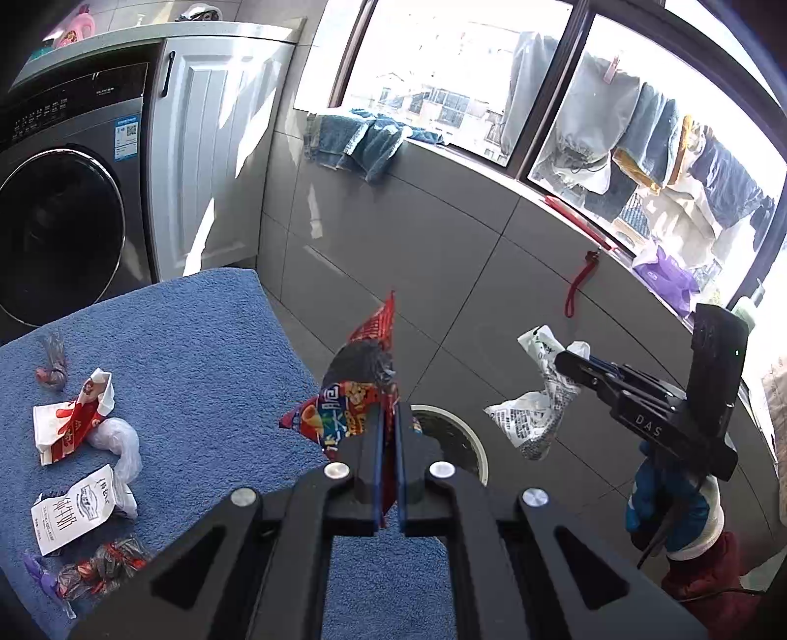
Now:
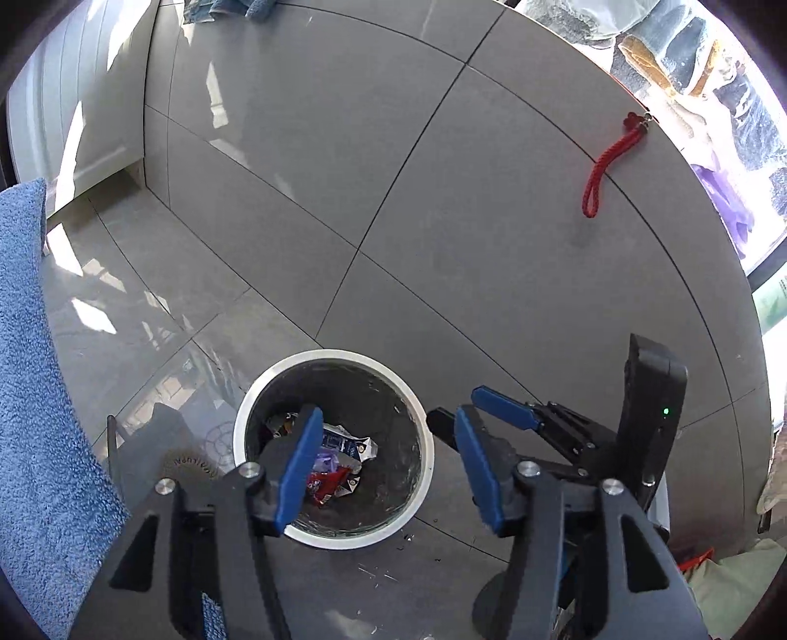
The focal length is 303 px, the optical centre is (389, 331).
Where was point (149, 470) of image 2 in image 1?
hidden
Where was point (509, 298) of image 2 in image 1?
[533, 371]
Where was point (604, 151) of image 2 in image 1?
[575, 276]
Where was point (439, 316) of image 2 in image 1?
[491, 387]
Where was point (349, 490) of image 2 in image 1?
hidden
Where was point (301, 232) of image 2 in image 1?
[400, 333]
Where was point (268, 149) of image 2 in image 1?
[379, 275]
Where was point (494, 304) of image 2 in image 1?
[524, 376]
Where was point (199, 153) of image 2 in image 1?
[318, 266]
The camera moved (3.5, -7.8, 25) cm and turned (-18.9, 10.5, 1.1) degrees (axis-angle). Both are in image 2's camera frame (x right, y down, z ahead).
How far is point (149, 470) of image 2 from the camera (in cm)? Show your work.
Same point in image 1: hidden, so can't triangulate
Estimated depth ≈ 38.9 cm
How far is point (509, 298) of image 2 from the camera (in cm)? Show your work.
Same point in image 1: (533, 371)
Lens distortion: too large to triangulate
Estimated depth ≈ 36.3 cm
